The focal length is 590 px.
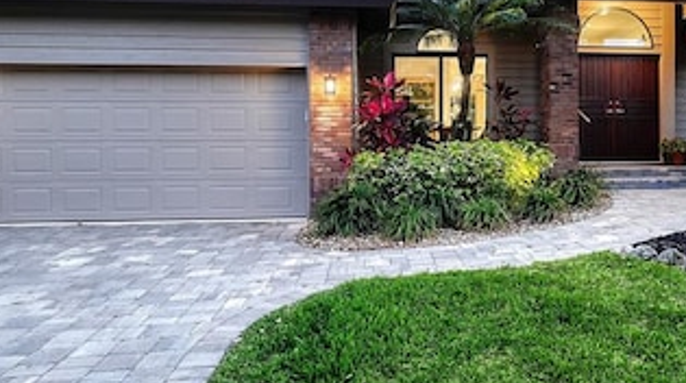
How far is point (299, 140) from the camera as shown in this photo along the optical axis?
8.52 metres

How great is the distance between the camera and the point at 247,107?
28.1 ft

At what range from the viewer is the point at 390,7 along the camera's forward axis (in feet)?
25.7

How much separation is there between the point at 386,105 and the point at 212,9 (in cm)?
265

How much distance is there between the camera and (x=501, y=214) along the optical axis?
6.60m

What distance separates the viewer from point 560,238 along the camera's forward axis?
19.5 ft

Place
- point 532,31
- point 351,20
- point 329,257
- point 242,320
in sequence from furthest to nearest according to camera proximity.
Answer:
point 532,31
point 351,20
point 329,257
point 242,320

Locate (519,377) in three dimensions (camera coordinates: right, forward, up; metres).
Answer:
(0.82, 2.70, -0.86)

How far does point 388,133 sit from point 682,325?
501 centimetres

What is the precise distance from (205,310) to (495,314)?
1996mm

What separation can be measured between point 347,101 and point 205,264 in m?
3.20

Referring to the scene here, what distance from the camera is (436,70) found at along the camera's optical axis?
10541 millimetres

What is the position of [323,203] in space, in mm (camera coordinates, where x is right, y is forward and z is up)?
(-173, 6981, -123)

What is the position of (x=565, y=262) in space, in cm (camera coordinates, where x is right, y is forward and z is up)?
(189, 482, -61)

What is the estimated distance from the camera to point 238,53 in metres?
8.32

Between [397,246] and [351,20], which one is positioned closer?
[397,246]

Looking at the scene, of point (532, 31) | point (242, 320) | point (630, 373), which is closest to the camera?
point (630, 373)

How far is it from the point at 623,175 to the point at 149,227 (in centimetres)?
701

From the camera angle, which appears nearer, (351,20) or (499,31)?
(351,20)

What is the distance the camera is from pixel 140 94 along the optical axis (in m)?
8.65

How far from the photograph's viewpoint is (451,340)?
321cm

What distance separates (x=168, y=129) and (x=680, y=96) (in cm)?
898

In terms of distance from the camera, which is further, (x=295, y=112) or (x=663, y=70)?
(x=663, y=70)
